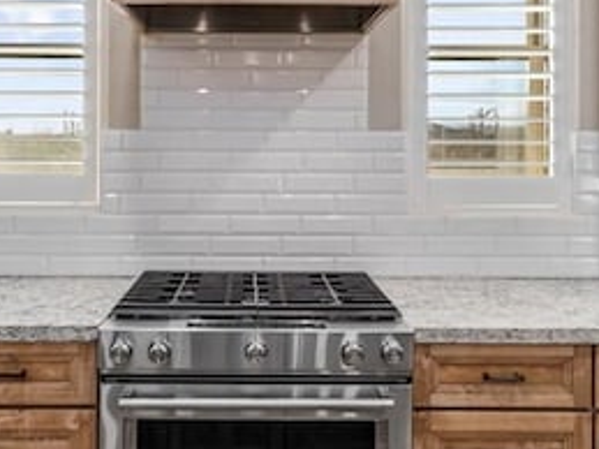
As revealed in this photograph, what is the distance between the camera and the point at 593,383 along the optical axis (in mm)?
2327

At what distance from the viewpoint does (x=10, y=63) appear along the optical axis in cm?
298

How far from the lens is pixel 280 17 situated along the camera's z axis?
273 cm

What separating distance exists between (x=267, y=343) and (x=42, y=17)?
149 centimetres

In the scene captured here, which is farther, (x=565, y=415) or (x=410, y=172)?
(x=410, y=172)

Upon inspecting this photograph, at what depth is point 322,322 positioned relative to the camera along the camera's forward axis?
2.29m

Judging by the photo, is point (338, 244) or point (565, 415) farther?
point (338, 244)

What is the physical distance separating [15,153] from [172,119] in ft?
1.84

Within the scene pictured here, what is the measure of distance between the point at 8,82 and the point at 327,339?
1517 mm

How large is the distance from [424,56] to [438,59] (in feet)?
0.16

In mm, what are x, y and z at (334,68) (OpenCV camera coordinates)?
(117, -536, 3013)

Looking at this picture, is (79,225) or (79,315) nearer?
(79,315)

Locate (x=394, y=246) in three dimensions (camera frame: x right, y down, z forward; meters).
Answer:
(0.32, 0.07, 3.07)

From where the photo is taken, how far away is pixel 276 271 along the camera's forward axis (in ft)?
9.92

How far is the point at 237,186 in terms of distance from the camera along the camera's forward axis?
3024mm

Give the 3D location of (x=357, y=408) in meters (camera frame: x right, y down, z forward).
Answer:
(0.14, 0.45, 2.24)

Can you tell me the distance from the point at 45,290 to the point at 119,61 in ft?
2.69

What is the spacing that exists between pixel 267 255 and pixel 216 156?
38 centimetres

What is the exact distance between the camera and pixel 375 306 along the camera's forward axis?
243 centimetres

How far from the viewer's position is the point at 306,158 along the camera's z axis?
3031 mm

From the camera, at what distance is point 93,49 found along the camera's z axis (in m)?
2.98
